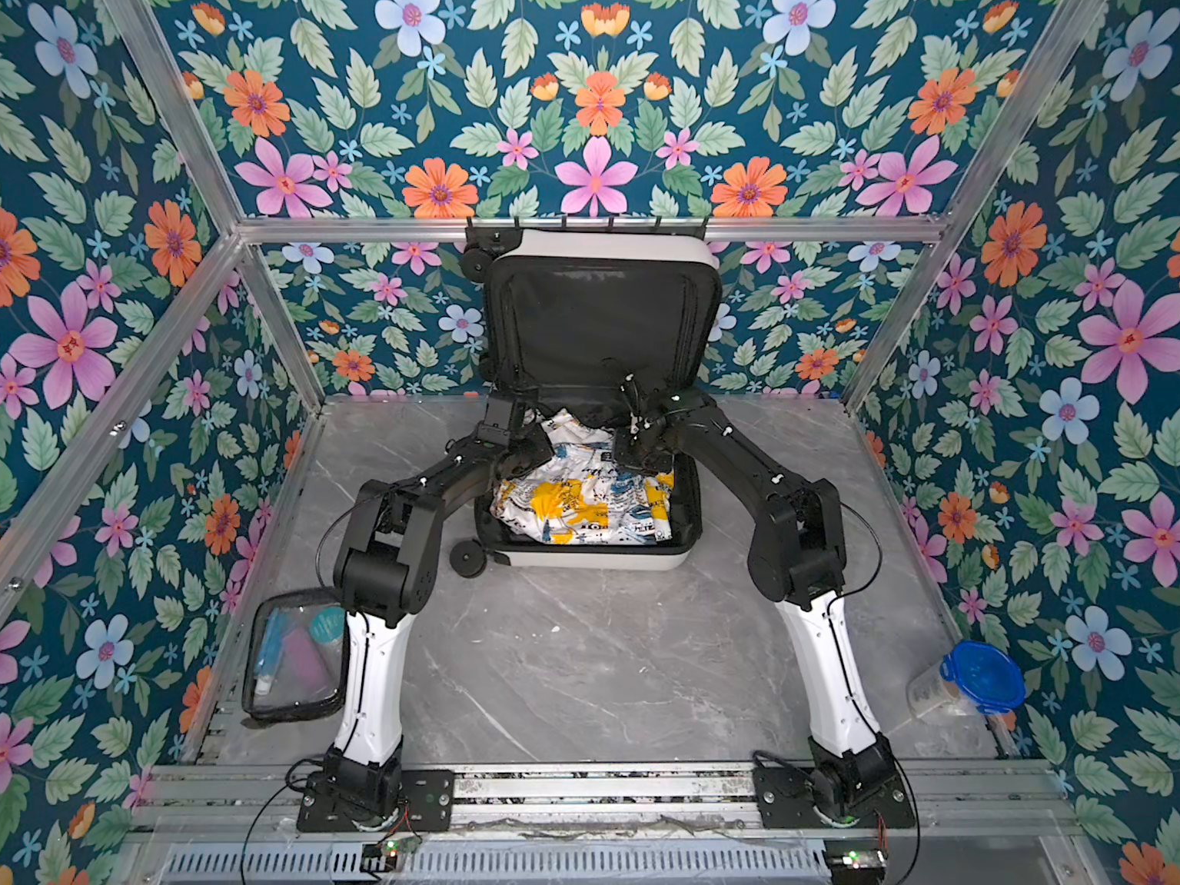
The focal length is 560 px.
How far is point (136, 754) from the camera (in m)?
0.756
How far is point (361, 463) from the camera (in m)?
1.120
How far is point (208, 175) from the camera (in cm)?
86.2
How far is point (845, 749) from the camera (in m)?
0.645
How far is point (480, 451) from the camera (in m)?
0.778
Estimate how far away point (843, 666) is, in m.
0.640
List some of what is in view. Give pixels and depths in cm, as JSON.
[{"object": "aluminium frame cage", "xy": [29, 531], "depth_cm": 56.8}, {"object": "aluminium mounting rail", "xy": [174, 806], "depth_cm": 76.3}]
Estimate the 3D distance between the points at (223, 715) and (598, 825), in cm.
57.6
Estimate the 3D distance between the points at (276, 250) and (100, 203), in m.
0.306
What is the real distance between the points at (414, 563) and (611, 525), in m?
0.420
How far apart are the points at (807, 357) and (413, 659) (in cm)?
95.9
